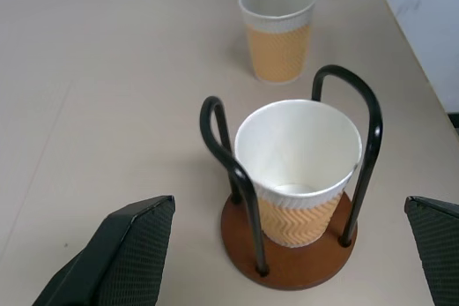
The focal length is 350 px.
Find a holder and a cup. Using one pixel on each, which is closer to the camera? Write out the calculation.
Holder: at (302, 267), depth ≈ 24.9 cm
Cup: at (277, 4), depth ≈ 34.7 cm
Depths: 24.9 < 34.7
Closer: holder
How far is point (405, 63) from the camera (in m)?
0.376
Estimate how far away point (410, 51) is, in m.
0.386
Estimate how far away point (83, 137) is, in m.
0.352
